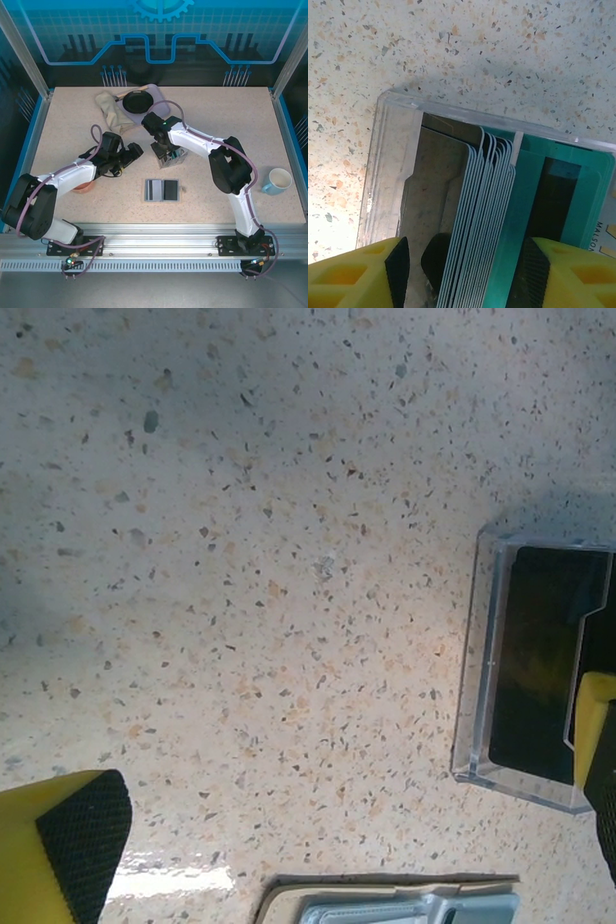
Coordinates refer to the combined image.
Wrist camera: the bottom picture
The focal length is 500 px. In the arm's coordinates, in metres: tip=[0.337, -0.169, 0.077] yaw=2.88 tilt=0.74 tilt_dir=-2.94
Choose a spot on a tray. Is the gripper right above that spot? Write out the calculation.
Tray: pixel (510, 680)
Going straight down, the gripper lands at: (218, 704)
Offset right in the image ≈ 0.119 m
Offset up in the image ≈ -0.012 m, after correcting for the viewing angle (in raw pixels, the point is above the landing spot)
Image right, in the arm's axes = (cos(yaw), sin(yaw)) = (cos(2.88), sin(2.88)) = (-0.966, 0.259)
Image up, in the arm's axes = (-sin(yaw), cos(yaw)) = (-0.259, -0.966)
Move = offset right · image right + offset up · image up = 0.119 · (-0.966, 0.259) + (-0.012) · (-0.259, -0.966) = (-0.112, 0.042) m
Target = tip + move = (0.337, -0.169) + (-0.112, 0.042) = (0.225, -0.127) m
Distance to move = √((-0.112)² + 0.042²) = 0.120 m
Lined up (within 0.02 m)? 0.120 ≥ 0.02, so no
